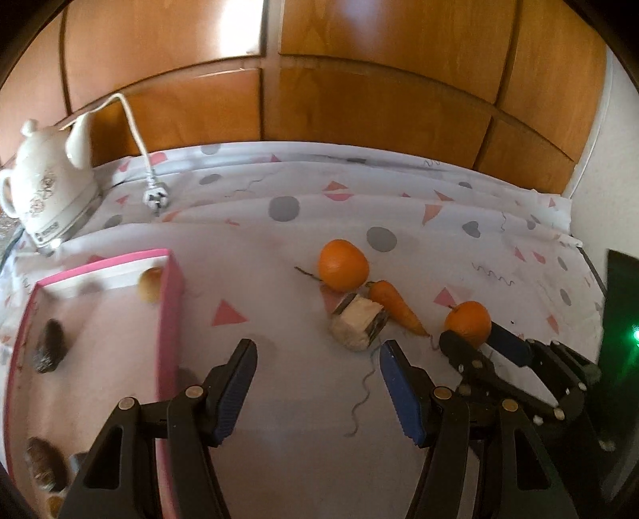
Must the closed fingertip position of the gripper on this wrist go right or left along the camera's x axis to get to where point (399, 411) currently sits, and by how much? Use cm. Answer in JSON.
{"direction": "right", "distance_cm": 3.2}

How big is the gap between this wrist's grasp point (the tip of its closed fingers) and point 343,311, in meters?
0.029

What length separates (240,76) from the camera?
239 mm

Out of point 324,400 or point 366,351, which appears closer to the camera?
point 324,400

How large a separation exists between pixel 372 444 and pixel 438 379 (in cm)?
6.7

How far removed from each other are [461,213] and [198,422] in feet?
1.019

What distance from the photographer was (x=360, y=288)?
193 mm

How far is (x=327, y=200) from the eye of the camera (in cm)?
23.1

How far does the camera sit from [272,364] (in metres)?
0.145

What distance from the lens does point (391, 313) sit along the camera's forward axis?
175mm

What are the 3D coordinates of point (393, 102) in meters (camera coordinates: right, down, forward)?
(0.113, -0.260, 0.283)

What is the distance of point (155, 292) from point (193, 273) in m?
0.039

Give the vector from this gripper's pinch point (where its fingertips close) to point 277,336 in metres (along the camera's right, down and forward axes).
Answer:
(-0.026, 0.004, 0.028)

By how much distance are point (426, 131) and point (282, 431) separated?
0.428 m

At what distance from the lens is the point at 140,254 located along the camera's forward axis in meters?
0.155

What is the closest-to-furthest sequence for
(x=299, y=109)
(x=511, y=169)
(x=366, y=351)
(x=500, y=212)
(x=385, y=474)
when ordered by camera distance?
(x=385, y=474), (x=366, y=351), (x=500, y=212), (x=299, y=109), (x=511, y=169)

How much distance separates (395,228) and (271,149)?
0.677 ft

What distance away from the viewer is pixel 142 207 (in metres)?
0.239

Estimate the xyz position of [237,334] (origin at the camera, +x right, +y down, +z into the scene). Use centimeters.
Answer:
(-5.3, 3.8, 15.5)

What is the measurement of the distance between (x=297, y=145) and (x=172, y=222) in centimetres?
20.5

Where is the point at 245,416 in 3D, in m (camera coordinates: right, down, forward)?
(-0.041, 0.080, 0.121)

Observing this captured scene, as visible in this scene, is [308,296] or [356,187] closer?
[308,296]

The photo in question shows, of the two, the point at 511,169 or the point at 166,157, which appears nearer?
the point at 166,157

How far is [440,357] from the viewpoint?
0.160 metres

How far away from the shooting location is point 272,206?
227 millimetres

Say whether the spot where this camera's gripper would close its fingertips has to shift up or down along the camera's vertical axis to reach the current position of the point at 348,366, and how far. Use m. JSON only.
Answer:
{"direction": "down", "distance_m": 0.022}

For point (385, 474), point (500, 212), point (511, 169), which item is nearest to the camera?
point (385, 474)
